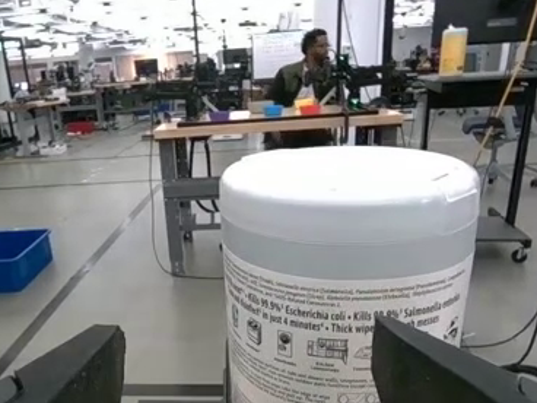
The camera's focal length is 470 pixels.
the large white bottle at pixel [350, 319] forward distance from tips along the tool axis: 6 cm
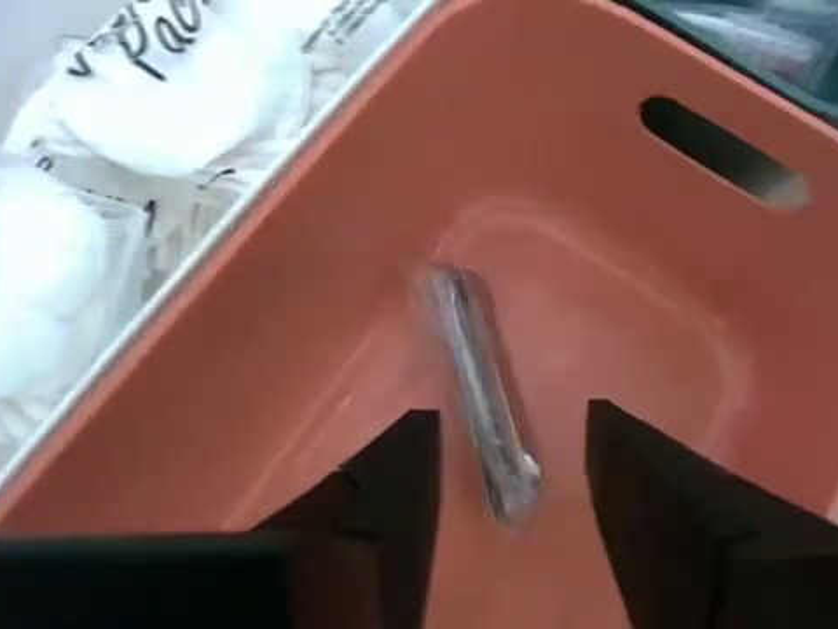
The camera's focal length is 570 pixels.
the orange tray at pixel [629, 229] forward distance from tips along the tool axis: 9 cm
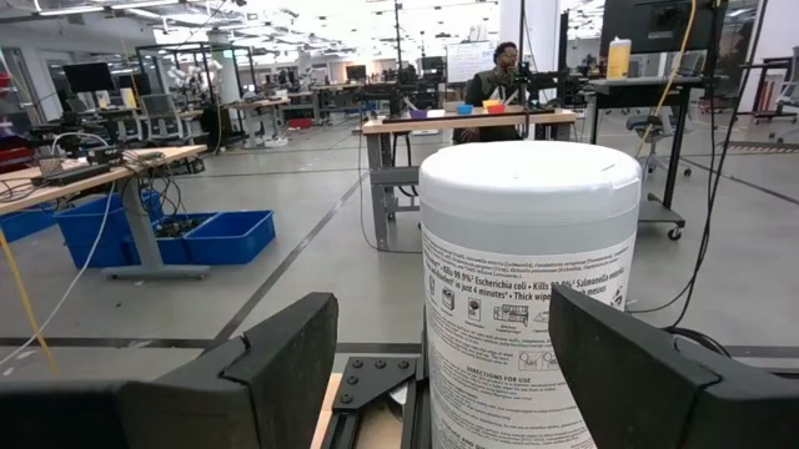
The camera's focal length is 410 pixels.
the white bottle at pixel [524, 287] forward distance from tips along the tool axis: 6 cm
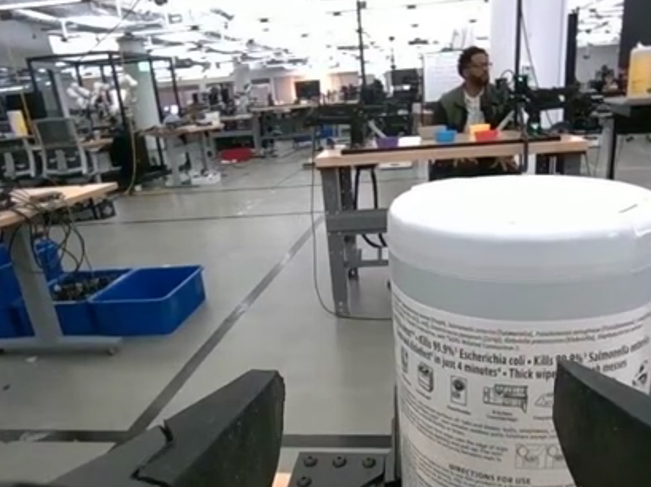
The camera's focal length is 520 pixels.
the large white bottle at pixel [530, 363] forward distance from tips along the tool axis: 6 cm
